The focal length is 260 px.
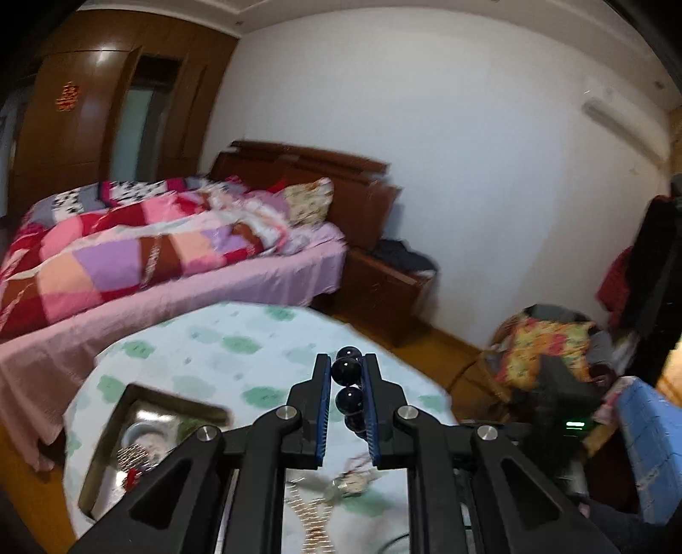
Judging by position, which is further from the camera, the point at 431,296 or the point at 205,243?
the point at 431,296

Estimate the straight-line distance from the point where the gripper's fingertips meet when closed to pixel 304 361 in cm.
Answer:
33.9

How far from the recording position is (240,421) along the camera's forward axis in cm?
30.8

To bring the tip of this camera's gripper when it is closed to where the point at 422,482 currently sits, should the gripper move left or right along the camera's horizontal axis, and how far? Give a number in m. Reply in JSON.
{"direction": "right", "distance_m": 0.019}

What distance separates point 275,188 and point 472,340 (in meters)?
1.85

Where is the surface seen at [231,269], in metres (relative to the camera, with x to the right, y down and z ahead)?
(-0.466, -0.101, 1.020)

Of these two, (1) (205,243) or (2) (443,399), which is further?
(1) (205,243)

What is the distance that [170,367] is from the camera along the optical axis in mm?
337

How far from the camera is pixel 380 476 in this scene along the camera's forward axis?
28.3 centimetres

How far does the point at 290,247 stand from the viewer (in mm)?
1322

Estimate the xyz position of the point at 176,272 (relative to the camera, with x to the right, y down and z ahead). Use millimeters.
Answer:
(-602, -75, 807)

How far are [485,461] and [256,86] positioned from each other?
328.4cm

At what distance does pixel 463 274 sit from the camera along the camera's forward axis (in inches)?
66.51

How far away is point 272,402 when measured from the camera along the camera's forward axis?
0.36 metres

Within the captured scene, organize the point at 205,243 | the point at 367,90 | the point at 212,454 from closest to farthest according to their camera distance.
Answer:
the point at 212,454 → the point at 205,243 → the point at 367,90

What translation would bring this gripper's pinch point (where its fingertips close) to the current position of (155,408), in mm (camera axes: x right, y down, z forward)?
(-252, 119, 128)

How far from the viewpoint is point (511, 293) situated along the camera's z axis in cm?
154.6

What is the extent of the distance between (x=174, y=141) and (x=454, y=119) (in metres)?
3.00

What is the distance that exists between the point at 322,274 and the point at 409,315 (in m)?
0.57

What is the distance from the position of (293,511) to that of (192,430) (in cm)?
16.1

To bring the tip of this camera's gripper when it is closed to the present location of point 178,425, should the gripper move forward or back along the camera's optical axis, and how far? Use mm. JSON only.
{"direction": "forward", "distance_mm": 127}

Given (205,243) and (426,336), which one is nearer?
(205,243)

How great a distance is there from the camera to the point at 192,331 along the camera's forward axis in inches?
16.57

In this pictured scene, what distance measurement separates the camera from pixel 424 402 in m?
0.42

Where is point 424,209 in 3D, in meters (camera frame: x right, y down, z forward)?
(0.562, -0.584, 1.703)

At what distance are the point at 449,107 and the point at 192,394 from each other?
6.756ft

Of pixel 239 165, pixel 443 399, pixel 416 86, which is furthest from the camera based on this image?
pixel 239 165
